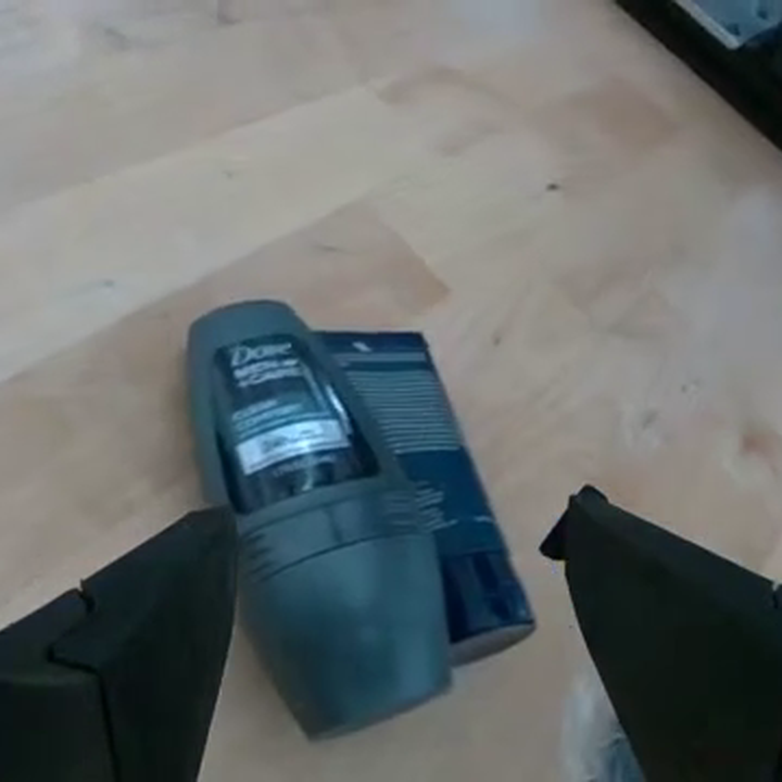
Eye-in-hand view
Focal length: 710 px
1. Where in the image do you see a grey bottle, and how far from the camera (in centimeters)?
<298, 505>, 14 cm
